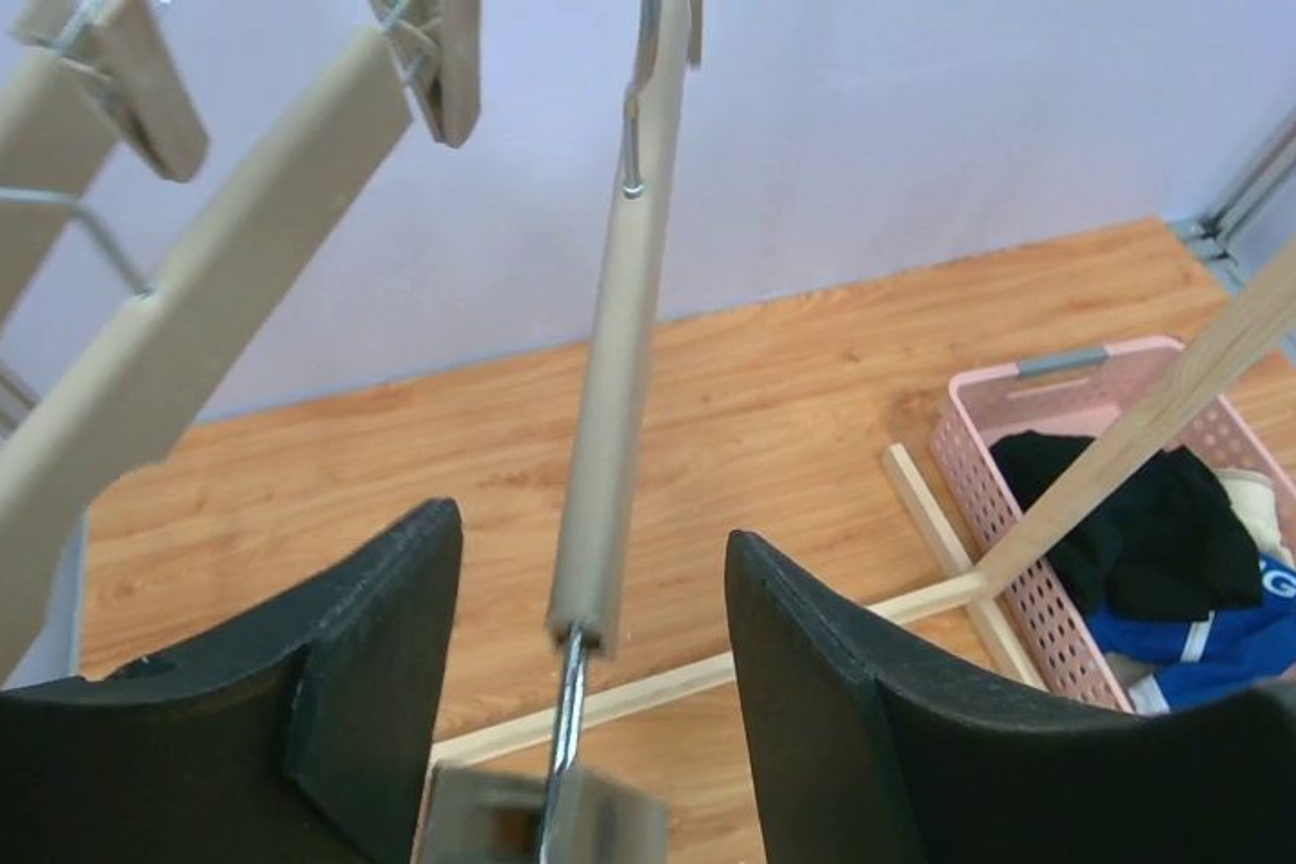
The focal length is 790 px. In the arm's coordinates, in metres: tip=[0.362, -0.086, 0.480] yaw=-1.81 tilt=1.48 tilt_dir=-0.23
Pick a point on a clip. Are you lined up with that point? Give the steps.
Clip: at (86, 44)
Going straight down, the gripper lands at: (612, 859)
Offset right in the image ~ -0.125 m
Offset up in the image ~ 0.121 m
Image right, in the arm's axes = (cos(yaw), sin(yaw)) = (cos(-1.81), sin(-1.81)) = (-0.237, -0.972)
Image up, in the arm's axes = (-sin(yaw), cos(yaw)) = (0.972, -0.237)
Move = offset right * image right + offset up * image up = -0.125 * (-0.237, -0.972) + 0.121 * (0.972, -0.237) = (0.147, 0.093) m
New position = tip + move = (0.362, -0.086) + (0.147, 0.093) = (0.509, 0.007) m
Distance to move = sqrt(0.147**2 + 0.093**2) = 0.174 m
Lined up (within 0.02 m)? 0.174 >= 0.02, so no
